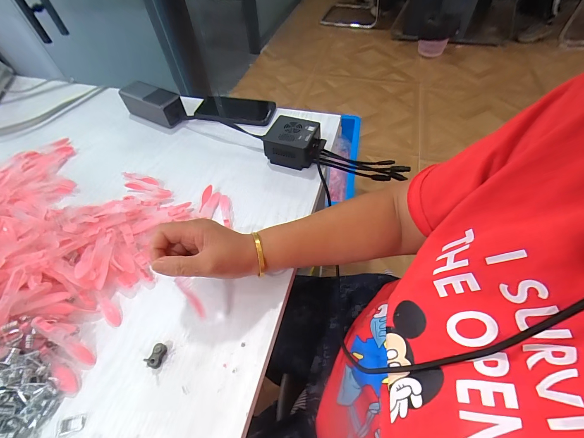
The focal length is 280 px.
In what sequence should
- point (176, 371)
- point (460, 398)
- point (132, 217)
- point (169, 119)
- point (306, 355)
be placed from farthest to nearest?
point (169, 119)
point (306, 355)
point (132, 217)
point (176, 371)
point (460, 398)

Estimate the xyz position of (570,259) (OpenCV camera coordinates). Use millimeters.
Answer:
(172, 25, 171)

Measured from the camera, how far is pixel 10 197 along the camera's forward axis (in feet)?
1.452

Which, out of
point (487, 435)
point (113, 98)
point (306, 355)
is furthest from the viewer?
point (113, 98)

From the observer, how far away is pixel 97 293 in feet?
1.121

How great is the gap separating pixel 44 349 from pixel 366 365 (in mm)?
364

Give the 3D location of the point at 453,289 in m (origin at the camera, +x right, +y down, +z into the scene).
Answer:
(0.136, 0.059, 0.233)

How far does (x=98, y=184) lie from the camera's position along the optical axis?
0.488 metres

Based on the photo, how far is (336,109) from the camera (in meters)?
1.798

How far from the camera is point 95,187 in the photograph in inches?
18.95

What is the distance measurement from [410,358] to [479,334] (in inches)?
2.49

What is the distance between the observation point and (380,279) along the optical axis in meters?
0.483

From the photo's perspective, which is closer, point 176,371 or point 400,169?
point 176,371

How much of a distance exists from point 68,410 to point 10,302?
0.135 metres

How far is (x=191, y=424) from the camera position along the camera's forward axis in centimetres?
26.7

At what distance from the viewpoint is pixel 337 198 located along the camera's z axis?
1014 mm

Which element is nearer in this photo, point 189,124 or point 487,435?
point 487,435

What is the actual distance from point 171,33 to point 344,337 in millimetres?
1624

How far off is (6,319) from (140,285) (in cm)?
13.2

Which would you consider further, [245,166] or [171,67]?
[171,67]

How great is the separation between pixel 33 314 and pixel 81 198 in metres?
0.216

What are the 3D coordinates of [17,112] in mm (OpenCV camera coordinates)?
(-620, -241, 627)

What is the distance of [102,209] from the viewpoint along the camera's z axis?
0.418m
